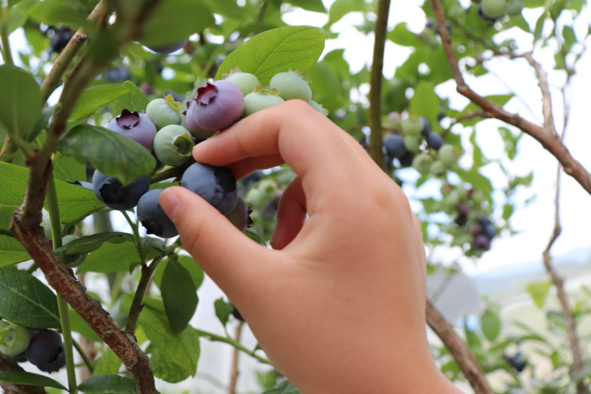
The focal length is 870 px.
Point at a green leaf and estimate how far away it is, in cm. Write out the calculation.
Location: (276, 52)
Edges: (217, 70), (325, 39)
Size in the image = √((325 - 217)² + (70 - 39)²) = 112 px
Physical size ≈ 3.8 cm
Distance from the camera = focal length × physical size / size in the image = 870 × 3.8 / 112 = 29.5 cm
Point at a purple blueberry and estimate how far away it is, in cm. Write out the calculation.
Location: (119, 191)
Edges: (93, 188), (146, 191)
Size in the image = √((146 - 93)² + (191 - 188)²) = 53 px
Physical size ≈ 1.6 cm
Distance from the camera = focal length × physical size / size in the image = 870 × 1.6 / 53 = 26.3 cm
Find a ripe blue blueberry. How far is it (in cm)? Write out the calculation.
Location: (212, 186)
Edges: (187, 169), (236, 201)
Size in the image = √((236 - 187)² + (201 - 169)²) = 59 px
Physical size ≈ 1.7 cm
Distance from the camera = focal length × physical size / size in the image = 870 × 1.7 / 59 = 25.1 cm
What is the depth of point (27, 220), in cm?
22.1
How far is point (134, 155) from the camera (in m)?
0.218
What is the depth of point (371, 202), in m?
0.241
